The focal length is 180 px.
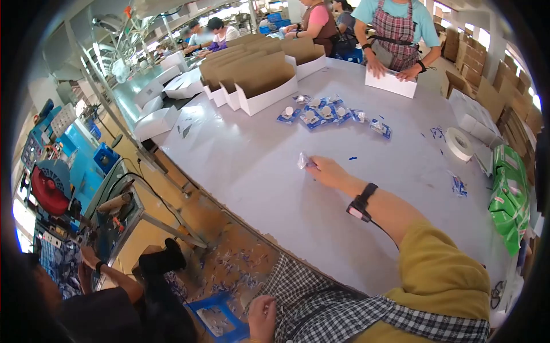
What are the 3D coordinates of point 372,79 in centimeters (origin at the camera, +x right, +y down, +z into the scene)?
(46.5, -47.2, 71.7)

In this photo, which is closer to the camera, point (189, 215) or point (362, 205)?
point (362, 205)

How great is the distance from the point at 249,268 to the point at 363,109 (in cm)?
113.8

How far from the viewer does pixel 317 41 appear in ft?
3.918

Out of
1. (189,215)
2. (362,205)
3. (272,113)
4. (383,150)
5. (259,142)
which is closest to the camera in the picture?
(362,205)

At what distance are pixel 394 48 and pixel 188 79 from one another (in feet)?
4.424

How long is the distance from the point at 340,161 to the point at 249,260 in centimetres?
90.6

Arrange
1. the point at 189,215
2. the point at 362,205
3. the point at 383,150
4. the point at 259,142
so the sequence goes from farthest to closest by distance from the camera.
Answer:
1. the point at 189,215
2. the point at 259,142
3. the point at 383,150
4. the point at 362,205

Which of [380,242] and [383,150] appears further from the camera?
[383,150]

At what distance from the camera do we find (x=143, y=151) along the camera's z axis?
0.817 meters

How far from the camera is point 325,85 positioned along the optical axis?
804 millimetres

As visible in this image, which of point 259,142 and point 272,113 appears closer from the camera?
point 259,142

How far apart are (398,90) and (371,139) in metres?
0.420

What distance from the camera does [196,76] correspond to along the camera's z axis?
38.87 inches

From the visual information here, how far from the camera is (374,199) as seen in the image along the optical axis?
1.139 ft

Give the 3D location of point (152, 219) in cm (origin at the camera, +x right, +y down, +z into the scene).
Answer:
(-62.3, 23.1, 66.0)

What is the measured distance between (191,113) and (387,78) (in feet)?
3.554

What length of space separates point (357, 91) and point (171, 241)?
151.7cm

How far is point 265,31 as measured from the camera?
4.026 m

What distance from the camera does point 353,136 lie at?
0.598m

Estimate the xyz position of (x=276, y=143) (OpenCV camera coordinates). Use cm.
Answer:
(-1.6, -10.5, 64.6)

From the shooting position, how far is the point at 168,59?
1.152m

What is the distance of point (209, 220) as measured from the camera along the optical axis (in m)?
1.263
